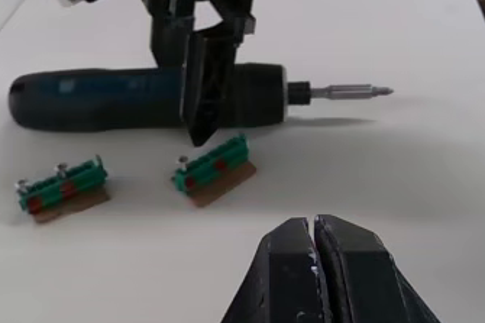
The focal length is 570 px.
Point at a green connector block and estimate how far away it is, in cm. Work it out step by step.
Position in the image: (232, 154)
Endpoints: (175, 186), (247, 146)
Apparent size = sqrt((247 - 175)^2 + (186 - 146)^2) = 82 px
Physical size: about 4.7 cm
Distance = focal length * physical size / apparent size = 570 * 4.7 / 82 = 32.7 cm
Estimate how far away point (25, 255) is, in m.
0.295
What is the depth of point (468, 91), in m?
0.387
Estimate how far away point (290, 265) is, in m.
0.074
